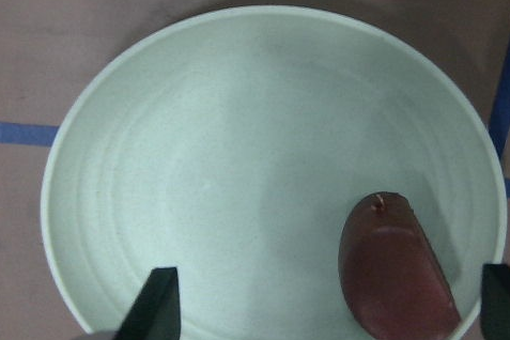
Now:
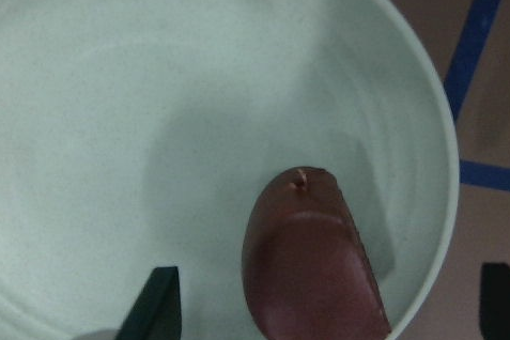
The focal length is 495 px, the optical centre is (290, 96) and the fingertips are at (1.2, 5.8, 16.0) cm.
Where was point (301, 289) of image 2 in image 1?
[386, 287]
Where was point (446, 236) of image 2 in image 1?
[501, 243]
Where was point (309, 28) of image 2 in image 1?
[377, 86]
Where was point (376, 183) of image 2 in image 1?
[441, 202]
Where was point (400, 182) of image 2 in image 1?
[460, 200]
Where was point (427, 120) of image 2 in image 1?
[476, 150]
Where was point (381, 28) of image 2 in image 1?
[431, 84]
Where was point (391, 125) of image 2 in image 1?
[448, 155]
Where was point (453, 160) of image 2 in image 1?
[498, 181]
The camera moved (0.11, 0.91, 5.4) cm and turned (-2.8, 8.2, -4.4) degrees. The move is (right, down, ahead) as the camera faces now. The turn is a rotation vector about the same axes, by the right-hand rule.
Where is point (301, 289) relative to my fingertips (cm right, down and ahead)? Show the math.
Same point in image 1: (386, 287)
Lens distortion: small
Corrected for the turn = (386, 287) rotated by (2.8, -8.2, 4.4) degrees = (300, 261)
Disparity in y = 261 - 289 = -28 px
Pixels from centre = 261 - 96 = 165 px
Depth = (focal length * move down - pixels from centre * move ahead) / disparity = (495 * 0.91 - 165 * 5.4) / (-28) = (450.45 - 891) / (-28) = -440.55 / (-28) = 15.7 cm
Right of the camera = (x - centre x) * depth / focal length = (301 - 290) * 15.7 / 495 = 0.3 cm
Down from the camera = (y - centre y) * depth / focal length = (289 - 96) * 15.7 / 495 = 6.1 cm
From the fingertips = (right, down, depth) - fingertips = (0.3, 6.1, 15.7) - (1.2, 5.8, 16.0) = (-0.9, 0.3, -0.3) cm
Between the fingers? yes
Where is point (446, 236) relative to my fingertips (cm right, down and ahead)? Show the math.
Same point in image 1: (501, 243)
Lens distortion: small
Corrected for the turn = (501, 243) rotated by (2.8, -8.2, 4.4) degrees = (409, 223)
Disparity in x = 409 - 446 = -37 px
Pixels from centre = 409 - 290 = 119 px
Depth = (focal length * move right - pixels from centre * move ahead) / disparity = (495 * 0.11 - 119 * 5.4) / (-37) = (54.45 - 642.6) / (-37) = -588.15 / (-37) = 15.9 cm
Right of the camera = (x - centre x) * depth / focal length = (446 - 290) * 15.9 / 495 = 5.0 cm
Down from the camera = (y - centre y) * depth / focal length = (236 - 96) * 15.9 / 495 = 4.5 cm
From the fingertips = (right, down, depth) - fingertips = (5.0, 4.5, 15.9) - (1.2, 5.8, 16.0) = (3.8, -1.3, -0.1) cm
Between the fingers? maybe
